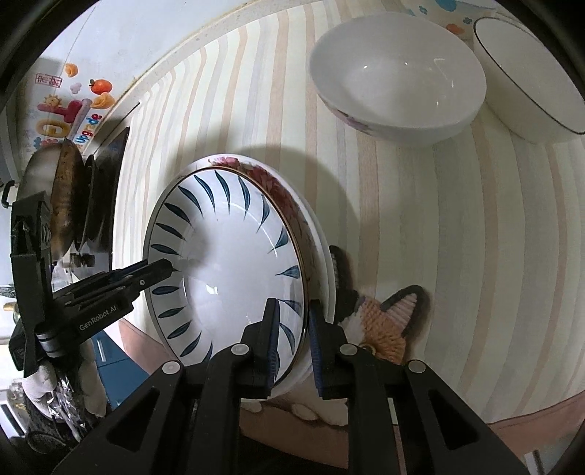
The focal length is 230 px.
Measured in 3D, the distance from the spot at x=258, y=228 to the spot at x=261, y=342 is 91 mm.
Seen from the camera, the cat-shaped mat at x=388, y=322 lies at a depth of 144 mm.
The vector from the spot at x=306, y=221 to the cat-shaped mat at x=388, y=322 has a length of 93 mm.
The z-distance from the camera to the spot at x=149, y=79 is 279 mm.
